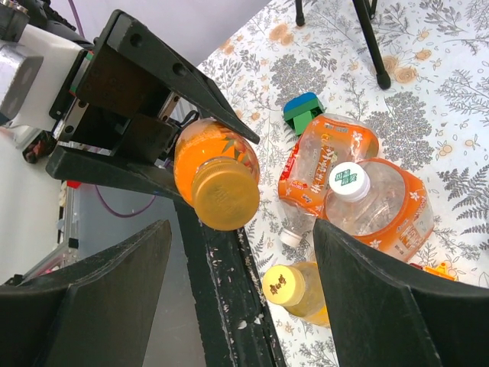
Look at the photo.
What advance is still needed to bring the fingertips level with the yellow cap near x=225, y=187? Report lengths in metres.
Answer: 0.028 m
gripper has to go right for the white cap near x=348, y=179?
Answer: yes
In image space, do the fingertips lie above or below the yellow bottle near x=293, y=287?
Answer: above
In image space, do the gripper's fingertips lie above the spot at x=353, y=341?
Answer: yes
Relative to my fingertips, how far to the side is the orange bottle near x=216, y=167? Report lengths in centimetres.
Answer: 1.5 cm to the left
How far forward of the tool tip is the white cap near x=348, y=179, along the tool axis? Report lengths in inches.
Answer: 3.1 in
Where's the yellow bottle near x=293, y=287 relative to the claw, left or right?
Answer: right
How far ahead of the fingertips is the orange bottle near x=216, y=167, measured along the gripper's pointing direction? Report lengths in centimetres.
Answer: 3.8 cm
